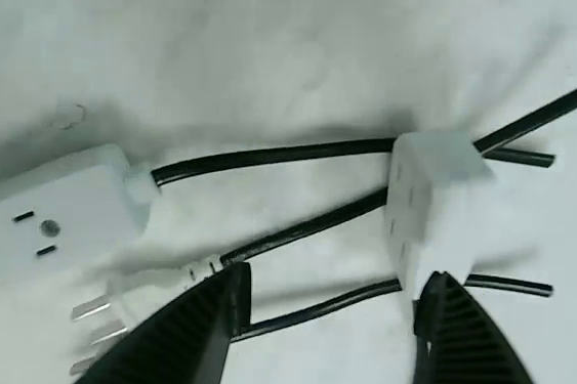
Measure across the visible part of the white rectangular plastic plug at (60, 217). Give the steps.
Physical size ~ 3.1 cm
Opposite edges: (39, 167), (80, 263)
Size in pixels = sqrt((80 - 39)**2 + (263 - 167)**2) = 104 px
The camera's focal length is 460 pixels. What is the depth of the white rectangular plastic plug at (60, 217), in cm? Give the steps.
Distance = focal length * physical size / size in pixels = 460 * 3.1 / 104 = 13.7 cm
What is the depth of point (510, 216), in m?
0.18
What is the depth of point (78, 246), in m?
0.14
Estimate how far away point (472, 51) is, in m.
0.15
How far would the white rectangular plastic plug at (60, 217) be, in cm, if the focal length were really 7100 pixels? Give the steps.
Distance = focal length * physical size / size in pixels = 7100 * 3.1 / 104 = 211.6 cm
